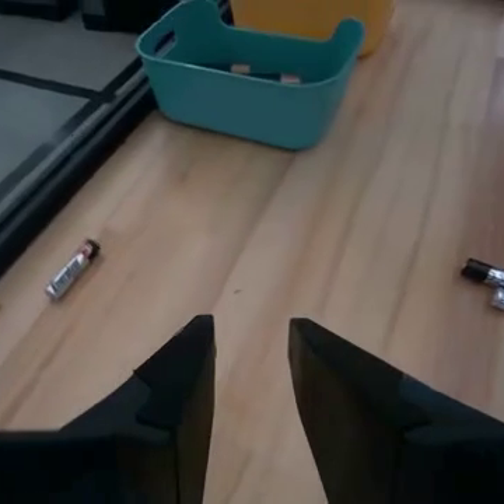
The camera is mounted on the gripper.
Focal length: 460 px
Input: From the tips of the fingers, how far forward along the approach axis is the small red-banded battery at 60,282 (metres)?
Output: 0.148 m.
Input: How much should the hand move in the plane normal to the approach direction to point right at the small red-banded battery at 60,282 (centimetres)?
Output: Left 9.7 cm; down 4.9 cm.
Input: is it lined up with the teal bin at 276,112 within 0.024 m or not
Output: Nope.
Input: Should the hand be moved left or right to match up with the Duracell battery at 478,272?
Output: Right.
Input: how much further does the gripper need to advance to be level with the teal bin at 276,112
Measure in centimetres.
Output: 22.5 cm.
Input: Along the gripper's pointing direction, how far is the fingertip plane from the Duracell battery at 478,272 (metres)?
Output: 0.133 m.
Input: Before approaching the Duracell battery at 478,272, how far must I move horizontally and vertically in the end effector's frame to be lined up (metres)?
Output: Right 0.137 m; down 0.037 m.
